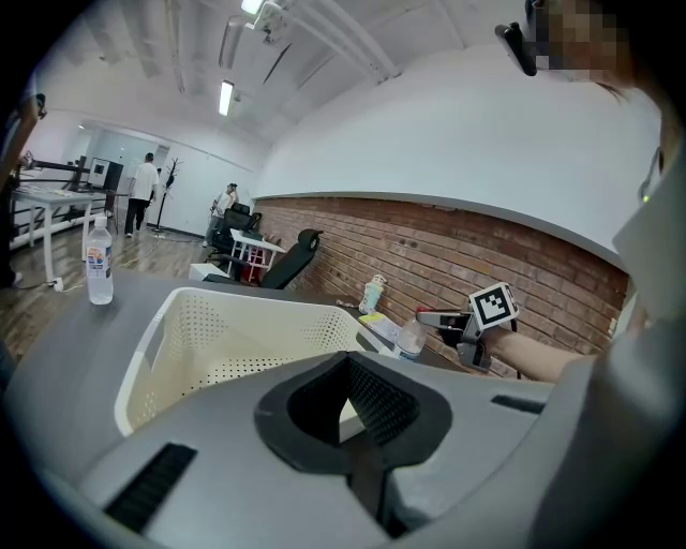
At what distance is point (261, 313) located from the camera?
305 millimetres

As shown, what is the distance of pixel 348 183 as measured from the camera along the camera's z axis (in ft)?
3.58

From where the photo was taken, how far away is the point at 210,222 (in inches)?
121.96

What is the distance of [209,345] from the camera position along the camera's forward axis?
9.95 inches

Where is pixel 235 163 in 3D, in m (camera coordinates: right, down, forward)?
(-2.876, -2.886, 3.363)

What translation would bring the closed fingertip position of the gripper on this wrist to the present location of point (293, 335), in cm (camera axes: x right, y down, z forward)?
(-12.6, 9.6, 24.8)

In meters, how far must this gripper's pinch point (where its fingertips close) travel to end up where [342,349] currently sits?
0.30

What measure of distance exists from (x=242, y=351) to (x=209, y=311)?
11.5 cm

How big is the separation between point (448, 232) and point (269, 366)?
35.37 inches

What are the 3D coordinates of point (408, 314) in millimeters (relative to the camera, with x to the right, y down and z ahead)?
(341, 224, 799)

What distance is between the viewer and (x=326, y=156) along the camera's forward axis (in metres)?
1.41

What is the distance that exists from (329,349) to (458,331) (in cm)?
30.5

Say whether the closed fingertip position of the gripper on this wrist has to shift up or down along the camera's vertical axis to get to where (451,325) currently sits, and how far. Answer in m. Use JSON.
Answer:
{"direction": "down", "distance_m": 0.051}

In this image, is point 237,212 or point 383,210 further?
point 237,212

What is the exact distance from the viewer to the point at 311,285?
1.43 meters

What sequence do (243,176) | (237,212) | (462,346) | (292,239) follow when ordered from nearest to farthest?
1. (462,346)
2. (292,239)
3. (237,212)
4. (243,176)

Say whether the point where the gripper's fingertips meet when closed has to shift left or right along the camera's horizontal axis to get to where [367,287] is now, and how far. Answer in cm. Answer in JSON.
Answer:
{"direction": "right", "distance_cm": 11.5}

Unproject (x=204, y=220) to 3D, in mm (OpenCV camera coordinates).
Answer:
(-3678, -1363, 3403)

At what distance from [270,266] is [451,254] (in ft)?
5.86

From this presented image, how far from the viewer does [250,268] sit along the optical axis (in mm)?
2424

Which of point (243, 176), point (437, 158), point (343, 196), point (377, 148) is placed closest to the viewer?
point (437, 158)

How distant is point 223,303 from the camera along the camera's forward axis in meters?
0.26

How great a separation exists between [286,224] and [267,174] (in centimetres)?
211.5

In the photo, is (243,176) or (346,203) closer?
(346,203)

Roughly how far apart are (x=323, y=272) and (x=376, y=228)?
574 mm

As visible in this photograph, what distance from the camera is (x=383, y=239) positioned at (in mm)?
990

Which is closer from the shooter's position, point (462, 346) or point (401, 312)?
point (462, 346)
